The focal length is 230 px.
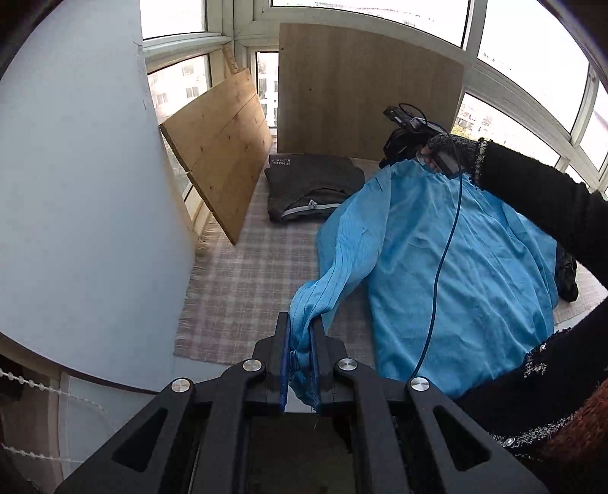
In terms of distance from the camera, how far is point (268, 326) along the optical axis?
40.9cm

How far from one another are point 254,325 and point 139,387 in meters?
0.236

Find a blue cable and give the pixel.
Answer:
(442, 260)

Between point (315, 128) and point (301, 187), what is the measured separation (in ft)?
0.816

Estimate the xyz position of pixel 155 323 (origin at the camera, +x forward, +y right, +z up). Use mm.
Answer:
(319, -239, -108)

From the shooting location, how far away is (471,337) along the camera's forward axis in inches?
15.06

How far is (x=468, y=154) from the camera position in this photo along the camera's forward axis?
0.317 metres

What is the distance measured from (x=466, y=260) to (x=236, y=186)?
61.6 centimetres

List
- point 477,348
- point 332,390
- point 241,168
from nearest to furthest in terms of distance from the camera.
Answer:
point 332,390, point 477,348, point 241,168

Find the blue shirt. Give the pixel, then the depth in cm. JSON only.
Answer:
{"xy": [456, 273], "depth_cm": 48.0}

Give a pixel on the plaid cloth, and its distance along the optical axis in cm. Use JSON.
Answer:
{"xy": [243, 289], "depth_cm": 45.0}

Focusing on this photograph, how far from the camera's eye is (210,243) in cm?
51.4

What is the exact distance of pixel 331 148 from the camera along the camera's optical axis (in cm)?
72.1

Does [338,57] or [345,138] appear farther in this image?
[345,138]

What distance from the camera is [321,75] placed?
518 millimetres

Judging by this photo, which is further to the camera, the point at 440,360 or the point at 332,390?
the point at 440,360

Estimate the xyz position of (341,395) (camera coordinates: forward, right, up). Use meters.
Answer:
(0.073, 0.015, -0.050)

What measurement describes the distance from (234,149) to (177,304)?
0.376m

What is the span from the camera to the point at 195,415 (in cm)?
6.4

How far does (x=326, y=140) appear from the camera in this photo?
0.695 m

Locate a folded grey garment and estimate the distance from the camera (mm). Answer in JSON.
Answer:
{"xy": [310, 186], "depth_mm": 585}
